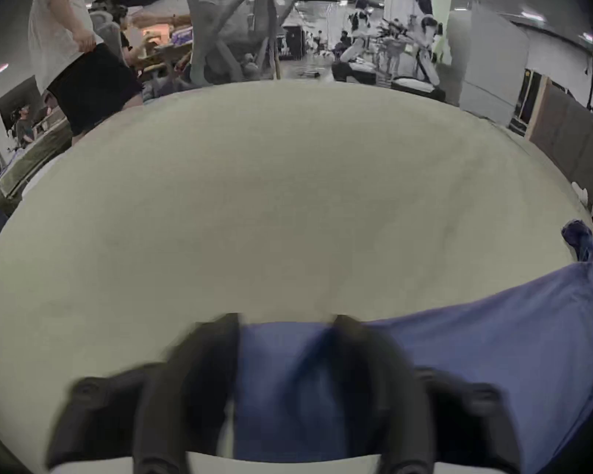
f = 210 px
**Compare the depth of the surface at (400, 284) and the surface at (439, 74). Which is farther?**
The surface at (439, 74).

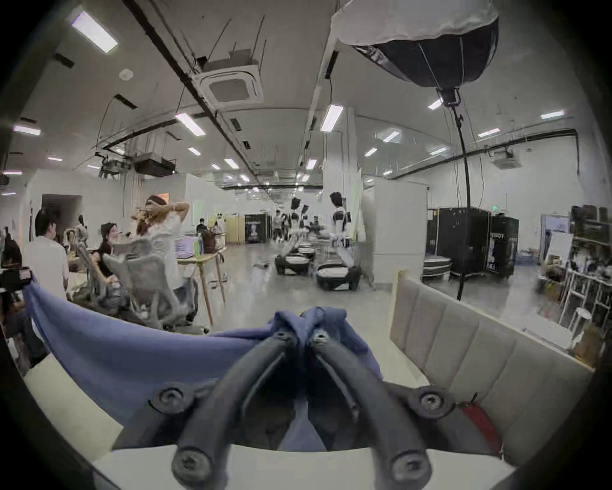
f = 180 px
**Compare the depth of the surface at (235, 290) and the surface at (436, 181). Which is farther?**
The surface at (436, 181).

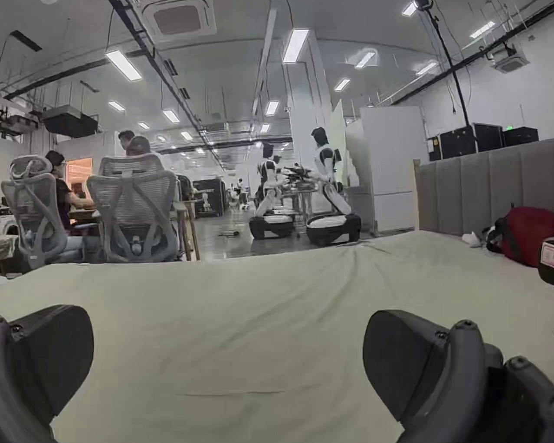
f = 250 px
**Compare the depth of the surface at (129, 361) and the surface at (378, 207). Which is farther?**
The surface at (378, 207).

